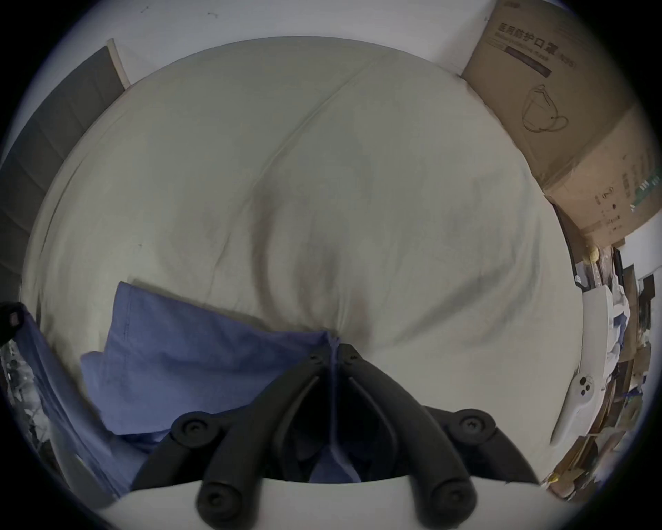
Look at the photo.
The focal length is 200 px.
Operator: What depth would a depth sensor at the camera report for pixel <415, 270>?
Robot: 11.4 cm
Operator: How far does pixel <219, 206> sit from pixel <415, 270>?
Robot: 13.3 cm
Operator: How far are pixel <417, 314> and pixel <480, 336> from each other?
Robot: 5.8 cm
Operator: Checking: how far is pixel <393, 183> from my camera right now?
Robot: 13.2 cm
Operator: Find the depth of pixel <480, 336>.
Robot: 10.6 cm
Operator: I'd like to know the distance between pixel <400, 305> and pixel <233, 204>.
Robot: 12.1 cm
